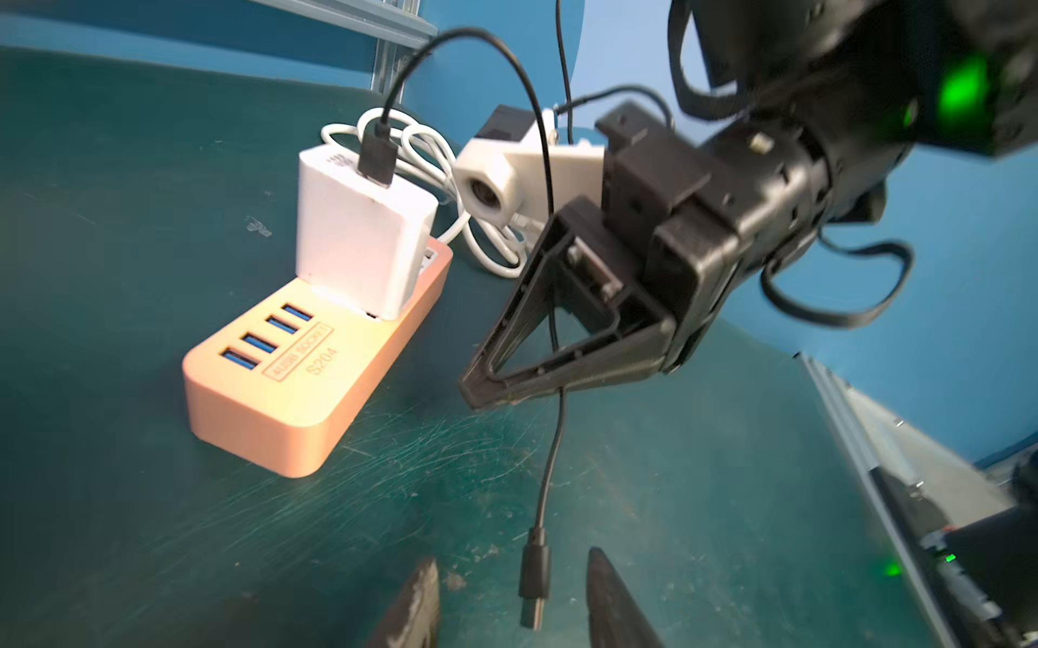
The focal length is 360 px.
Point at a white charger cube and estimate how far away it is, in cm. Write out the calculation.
Pixel: (365, 223)
Edges: (324, 292), (374, 182)
Size in pixels = sqrt((374 - 324)**2 + (292 - 182)**2) = 121 px
True size ~ 5.1 cm
Depth = focal length * true size / size in pixels = 360 * 5.1 / 121 = 15.2 cm
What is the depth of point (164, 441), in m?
0.123
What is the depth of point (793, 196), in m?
0.111
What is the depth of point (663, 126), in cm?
11.1
